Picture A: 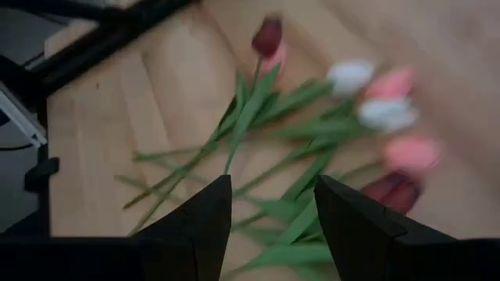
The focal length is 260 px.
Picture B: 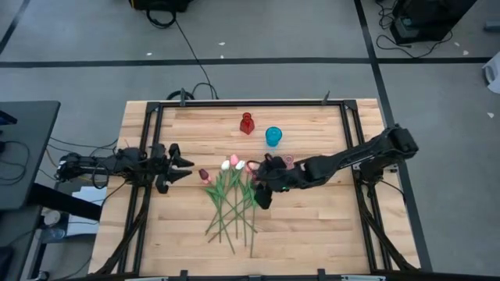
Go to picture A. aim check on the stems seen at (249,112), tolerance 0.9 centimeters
Nope.
